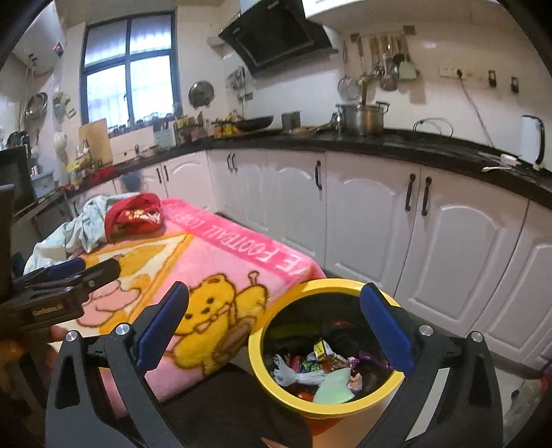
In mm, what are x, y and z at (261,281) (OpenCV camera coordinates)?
(-22, 97, 361)

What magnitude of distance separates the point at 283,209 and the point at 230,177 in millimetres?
583

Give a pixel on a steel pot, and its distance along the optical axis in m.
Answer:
(361, 116), 0.880 m

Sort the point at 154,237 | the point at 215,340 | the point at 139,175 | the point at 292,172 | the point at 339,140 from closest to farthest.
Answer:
the point at 215,340
the point at 154,237
the point at 339,140
the point at 292,172
the point at 139,175

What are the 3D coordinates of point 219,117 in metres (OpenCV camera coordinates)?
(-0.616, -1.231, 2.112)

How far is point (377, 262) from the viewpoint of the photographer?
0.783 metres

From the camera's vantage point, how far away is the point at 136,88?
5.084ft

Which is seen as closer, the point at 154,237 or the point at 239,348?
the point at 239,348

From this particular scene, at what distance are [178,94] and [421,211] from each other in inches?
93.80

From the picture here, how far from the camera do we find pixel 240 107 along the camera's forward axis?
1930 millimetres

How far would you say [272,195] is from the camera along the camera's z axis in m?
1.192

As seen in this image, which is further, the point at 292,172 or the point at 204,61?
the point at 204,61

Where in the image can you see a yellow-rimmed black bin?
[257,358]

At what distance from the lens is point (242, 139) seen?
125.1 cm

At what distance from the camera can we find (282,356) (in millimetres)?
406

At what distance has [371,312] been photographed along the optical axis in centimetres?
9.4

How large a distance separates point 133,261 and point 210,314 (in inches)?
11.96

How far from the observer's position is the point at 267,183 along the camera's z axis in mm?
1177

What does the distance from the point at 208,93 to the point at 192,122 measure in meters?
0.402
